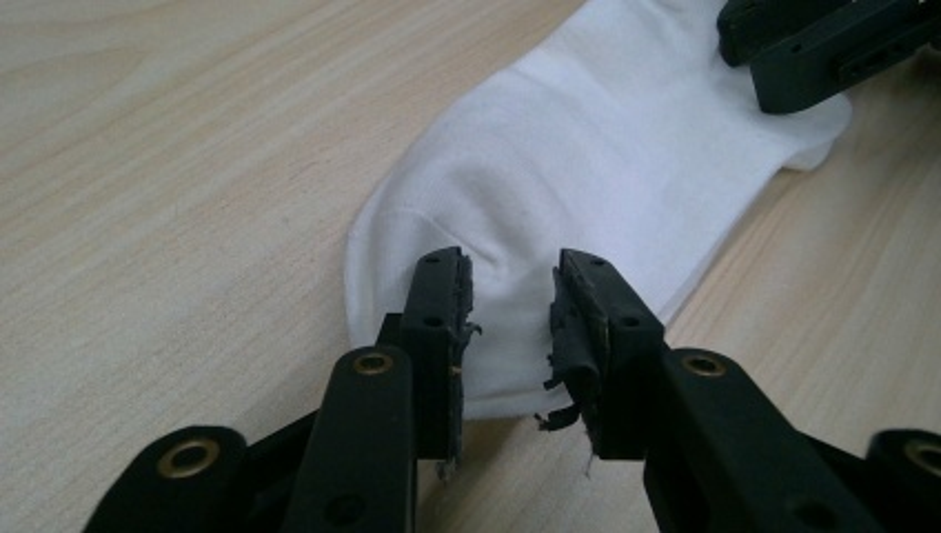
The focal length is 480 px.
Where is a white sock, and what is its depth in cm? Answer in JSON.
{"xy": [600, 167], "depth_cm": 13.0}
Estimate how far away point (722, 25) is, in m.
0.162
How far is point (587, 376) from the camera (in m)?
0.075
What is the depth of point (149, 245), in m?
0.109
